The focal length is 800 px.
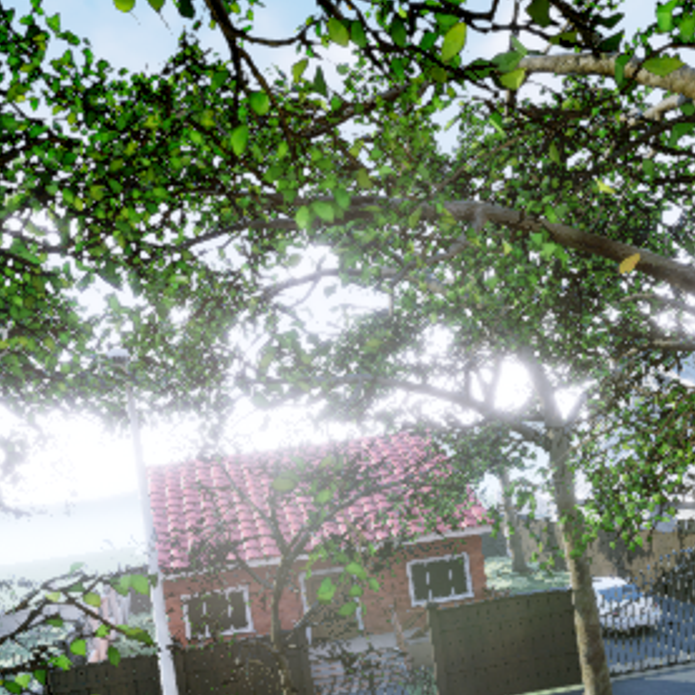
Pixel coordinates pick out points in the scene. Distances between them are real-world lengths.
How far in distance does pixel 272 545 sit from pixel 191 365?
10.2 metres

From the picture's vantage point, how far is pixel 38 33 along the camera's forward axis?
6.96m

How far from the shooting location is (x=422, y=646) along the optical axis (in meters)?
22.2

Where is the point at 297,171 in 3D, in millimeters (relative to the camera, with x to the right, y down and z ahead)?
(-266, -815, 4066)

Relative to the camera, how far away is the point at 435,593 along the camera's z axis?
24.6 meters

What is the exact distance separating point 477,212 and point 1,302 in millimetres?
4672

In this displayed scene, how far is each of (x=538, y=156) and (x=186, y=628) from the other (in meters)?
17.9

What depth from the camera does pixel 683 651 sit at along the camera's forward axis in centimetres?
2131

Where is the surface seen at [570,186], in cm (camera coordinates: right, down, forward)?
(266, -184, 1043)

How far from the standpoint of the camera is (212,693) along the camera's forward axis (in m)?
17.5

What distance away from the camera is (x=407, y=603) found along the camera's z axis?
24325 mm

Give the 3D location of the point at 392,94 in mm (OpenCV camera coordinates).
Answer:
(612, -3746, 13145)

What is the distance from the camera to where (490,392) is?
37.7 metres

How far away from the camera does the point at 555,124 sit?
1055cm

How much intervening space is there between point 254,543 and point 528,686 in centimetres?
894

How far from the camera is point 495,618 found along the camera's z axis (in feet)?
62.8

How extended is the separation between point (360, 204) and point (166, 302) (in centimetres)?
245
